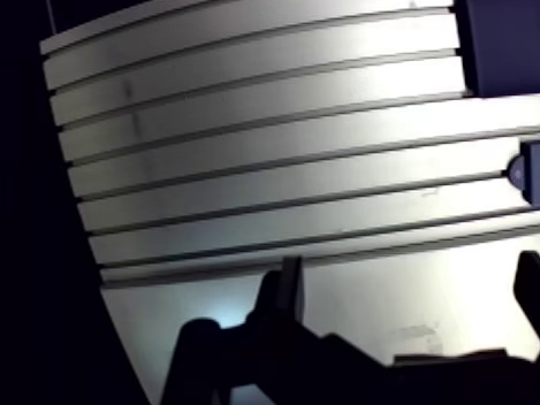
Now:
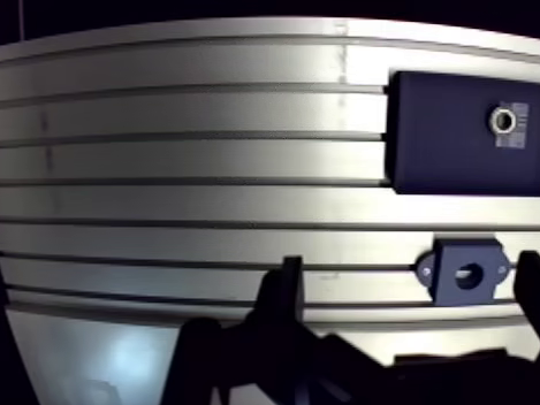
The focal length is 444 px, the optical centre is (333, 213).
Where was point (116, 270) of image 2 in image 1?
[216, 224]
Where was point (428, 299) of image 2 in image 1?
[524, 203]
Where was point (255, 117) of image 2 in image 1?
[335, 50]
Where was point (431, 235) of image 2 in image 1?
[516, 139]
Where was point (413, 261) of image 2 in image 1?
[505, 167]
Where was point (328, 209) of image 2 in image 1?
[418, 126]
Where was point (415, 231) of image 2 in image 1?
[502, 137]
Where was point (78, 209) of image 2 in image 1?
[171, 169]
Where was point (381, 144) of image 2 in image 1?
[457, 58]
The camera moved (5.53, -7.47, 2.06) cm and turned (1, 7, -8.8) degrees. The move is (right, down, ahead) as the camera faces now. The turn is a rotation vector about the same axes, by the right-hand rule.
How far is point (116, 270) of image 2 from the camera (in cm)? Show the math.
Match in image 1: (216, 224)
Lens distortion: too large to triangulate
Estimated depth ≈ 49.0 cm
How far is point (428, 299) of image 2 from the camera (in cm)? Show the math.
Match in image 1: (524, 203)
Lens distortion: too large to triangulate
Estimated depth ≈ 52.0 cm
